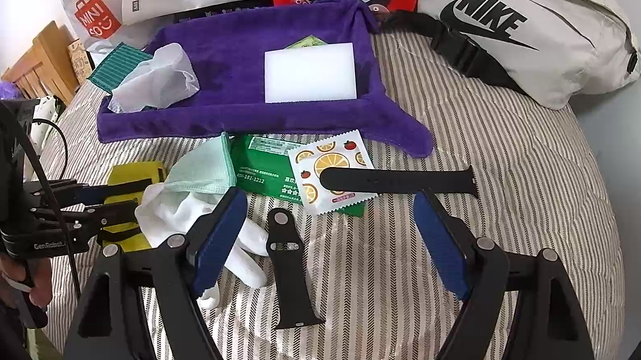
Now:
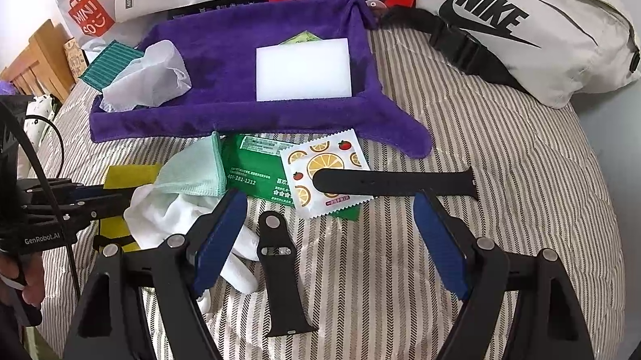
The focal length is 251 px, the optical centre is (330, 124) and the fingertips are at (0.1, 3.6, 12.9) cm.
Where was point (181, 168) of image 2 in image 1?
[190, 167]
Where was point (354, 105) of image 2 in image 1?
[359, 107]
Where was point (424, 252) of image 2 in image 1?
[426, 247]
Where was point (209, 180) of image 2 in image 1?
[219, 179]
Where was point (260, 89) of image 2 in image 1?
[269, 91]
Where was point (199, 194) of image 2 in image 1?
[209, 192]
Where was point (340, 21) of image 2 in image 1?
[344, 26]
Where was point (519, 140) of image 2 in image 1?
[518, 140]
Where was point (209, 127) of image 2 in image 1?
[218, 128]
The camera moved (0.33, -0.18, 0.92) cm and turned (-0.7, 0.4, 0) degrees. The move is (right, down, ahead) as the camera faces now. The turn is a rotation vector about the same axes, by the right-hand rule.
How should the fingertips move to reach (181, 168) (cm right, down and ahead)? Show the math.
Match in image 1: (190, 167)
Lens distortion: too large to triangulate
Estimated depth ≈ 17.8 cm
Right of the camera ≈ -12.3 cm
Down from the camera ≈ 3.6 cm
Offset = (right, down, depth) − fingertips = (-12.3, 3.6, 17.8) − (0.1, 3.6, 12.9) = (-12.4, 0.0, 4.9) cm
Between the fingers? no
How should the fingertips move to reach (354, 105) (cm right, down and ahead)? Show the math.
Match in image 1: (359, 107)
Lens distortion: small
With the camera's turn undone = (359, 107) rotated by (0.7, -0.4, 0) degrees = (357, 104)
Parallax in x = 357 − 354 = 3 px, too small to triangulate
Estimated depth ≈ 19.6 cm
Right of the camera = (x − centre x) × depth ÷ focal length = (354 − 330) × 19.6 ÷ 251 = 1.9 cm
Down from the camera = (y − centre y) × depth ÷ focal length = (105 − 124) × 19.6 ÷ 251 = -1.5 cm
Offset = (right, down, depth) − fingertips = (1.9, -1.5, 19.6) − (0.1, 3.6, 12.9) = (1.8, -5.1, 6.7) cm
Between the fingers? no
